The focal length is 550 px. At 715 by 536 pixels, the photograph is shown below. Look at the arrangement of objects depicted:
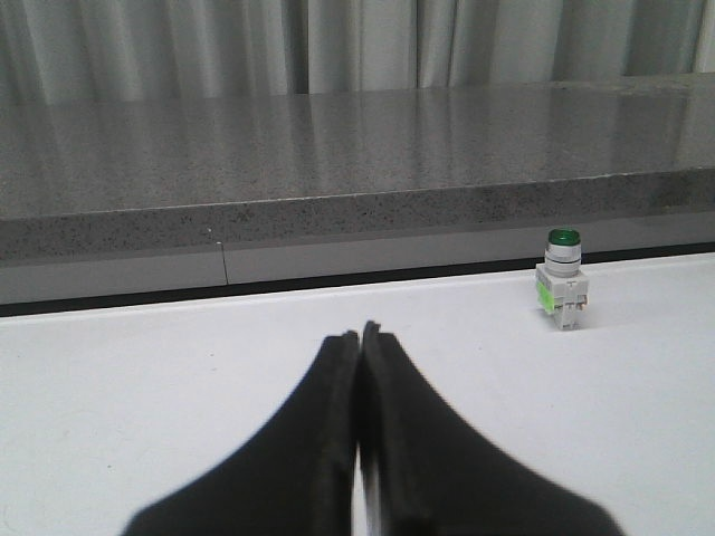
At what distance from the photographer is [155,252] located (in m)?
0.508

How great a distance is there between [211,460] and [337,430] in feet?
0.974

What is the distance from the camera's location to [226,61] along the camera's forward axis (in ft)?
3.476

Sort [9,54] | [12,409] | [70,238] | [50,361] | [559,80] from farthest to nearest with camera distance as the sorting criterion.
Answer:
[559,80]
[9,54]
[70,238]
[50,361]
[12,409]

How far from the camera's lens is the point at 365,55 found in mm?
1077

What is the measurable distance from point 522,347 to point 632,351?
0.274ft

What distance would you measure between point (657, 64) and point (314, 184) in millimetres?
1000

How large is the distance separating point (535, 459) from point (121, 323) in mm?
364

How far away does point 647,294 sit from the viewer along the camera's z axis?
512 millimetres

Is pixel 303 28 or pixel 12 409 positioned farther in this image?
pixel 303 28

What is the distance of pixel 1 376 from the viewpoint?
1.404ft

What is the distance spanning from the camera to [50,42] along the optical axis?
1014 mm

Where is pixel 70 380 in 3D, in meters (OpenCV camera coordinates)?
(-0.219, 0.104, 0.421)

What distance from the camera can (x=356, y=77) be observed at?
1.107 metres

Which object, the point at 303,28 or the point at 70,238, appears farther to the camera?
the point at 303,28

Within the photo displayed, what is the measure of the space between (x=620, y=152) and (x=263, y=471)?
62.4cm

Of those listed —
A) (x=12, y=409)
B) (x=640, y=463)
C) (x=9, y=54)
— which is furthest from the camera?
(x=9, y=54)

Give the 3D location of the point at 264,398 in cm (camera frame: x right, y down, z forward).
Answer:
(-6.8, 11.2, 39.6)

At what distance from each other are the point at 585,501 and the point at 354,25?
110.0 centimetres

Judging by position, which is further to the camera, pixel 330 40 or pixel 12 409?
pixel 330 40

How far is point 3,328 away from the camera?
0.494m

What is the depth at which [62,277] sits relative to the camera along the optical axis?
50.6 cm

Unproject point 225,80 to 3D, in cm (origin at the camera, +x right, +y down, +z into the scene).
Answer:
(-26.0, -31.6, 107.2)
